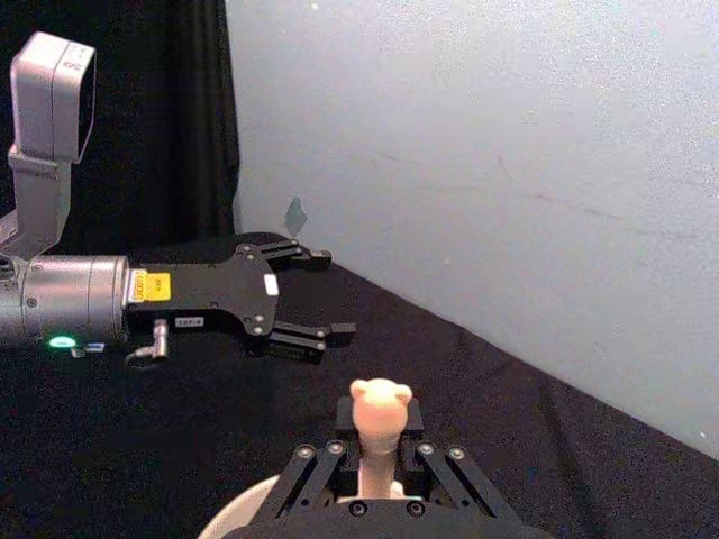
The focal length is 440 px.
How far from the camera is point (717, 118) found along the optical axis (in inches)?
12.80

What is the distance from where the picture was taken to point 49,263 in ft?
0.854

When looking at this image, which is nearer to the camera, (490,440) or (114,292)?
(114,292)

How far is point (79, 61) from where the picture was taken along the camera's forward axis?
0.182 m

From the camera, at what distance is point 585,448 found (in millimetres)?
365

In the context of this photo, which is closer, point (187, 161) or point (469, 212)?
point (469, 212)

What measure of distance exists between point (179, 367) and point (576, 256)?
1.320 feet

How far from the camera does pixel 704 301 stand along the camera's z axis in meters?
0.355

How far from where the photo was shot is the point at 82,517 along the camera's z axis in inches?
10.98

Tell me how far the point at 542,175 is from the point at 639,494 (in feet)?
0.927

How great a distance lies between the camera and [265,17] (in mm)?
712

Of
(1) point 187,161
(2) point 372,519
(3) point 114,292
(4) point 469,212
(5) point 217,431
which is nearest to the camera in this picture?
(2) point 372,519

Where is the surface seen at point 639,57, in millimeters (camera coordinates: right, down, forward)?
(227, -170, 351)

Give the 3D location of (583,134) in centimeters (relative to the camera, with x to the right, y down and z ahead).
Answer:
(20.4, -12.2, 39.6)

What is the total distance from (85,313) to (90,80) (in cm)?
13.4

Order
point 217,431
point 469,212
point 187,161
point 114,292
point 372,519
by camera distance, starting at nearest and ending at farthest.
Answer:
point 372,519, point 114,292, point 217,431, point 469,212, point 187,161

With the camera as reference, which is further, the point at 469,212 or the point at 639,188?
the point at 469,212

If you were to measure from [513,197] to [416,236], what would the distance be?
0.147m

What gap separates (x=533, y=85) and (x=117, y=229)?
0.744m

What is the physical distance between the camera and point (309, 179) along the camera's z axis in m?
0.720

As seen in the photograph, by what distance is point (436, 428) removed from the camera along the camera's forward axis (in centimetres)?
37.9

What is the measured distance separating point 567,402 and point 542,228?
0.171m

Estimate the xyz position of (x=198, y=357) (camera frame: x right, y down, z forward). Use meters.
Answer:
(-0.163, 0.090, 0.452)
